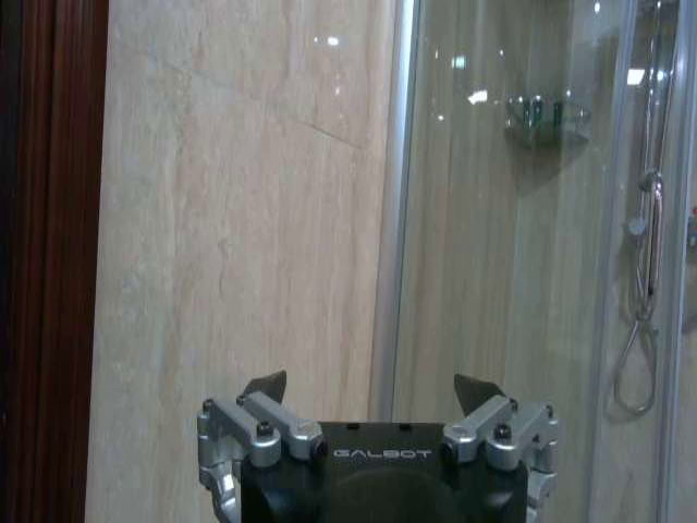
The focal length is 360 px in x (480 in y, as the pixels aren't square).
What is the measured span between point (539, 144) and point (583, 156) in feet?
0.225

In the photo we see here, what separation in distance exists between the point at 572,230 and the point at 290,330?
1.499ft

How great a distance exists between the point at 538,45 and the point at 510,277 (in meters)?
0.299

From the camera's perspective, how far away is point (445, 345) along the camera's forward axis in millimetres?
663

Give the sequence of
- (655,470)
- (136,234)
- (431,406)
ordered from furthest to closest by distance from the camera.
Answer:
1. (431,406)
2. (655,470)
3. (136,234)

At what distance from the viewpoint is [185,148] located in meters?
0.441

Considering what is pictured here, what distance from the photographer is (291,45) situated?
0.549 m

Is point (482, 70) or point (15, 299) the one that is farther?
point (482, 70)

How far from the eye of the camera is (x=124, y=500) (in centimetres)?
41.4

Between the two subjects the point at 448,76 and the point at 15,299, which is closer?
the point at 15,299

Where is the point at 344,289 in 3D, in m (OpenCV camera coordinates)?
(-0.018, 0.031, 0.657)

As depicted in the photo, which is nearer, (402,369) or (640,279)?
(640,279)

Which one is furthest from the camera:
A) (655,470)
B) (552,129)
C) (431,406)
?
(431,406)

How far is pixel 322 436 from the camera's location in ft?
0.408

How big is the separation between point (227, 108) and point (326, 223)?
0.699 ft

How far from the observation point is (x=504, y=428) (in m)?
0.124

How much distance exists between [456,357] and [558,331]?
0.169 meters

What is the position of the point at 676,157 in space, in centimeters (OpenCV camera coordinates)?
(43.0, -11.0, 47.5)

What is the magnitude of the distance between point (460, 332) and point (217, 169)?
17.93 inches

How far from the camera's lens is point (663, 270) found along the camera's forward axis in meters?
0.483

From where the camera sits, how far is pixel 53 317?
344 millimetres

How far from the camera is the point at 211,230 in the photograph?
0.469 meters

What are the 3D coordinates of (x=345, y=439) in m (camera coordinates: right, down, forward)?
(-0.003, 0.047, 0.129)
